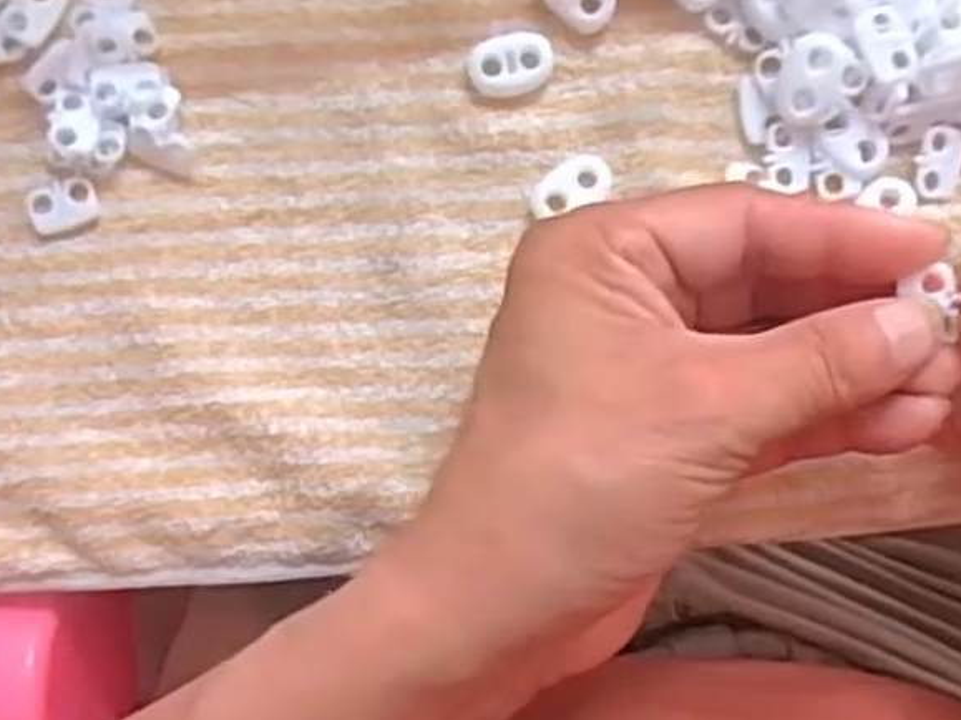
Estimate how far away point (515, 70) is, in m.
0.310
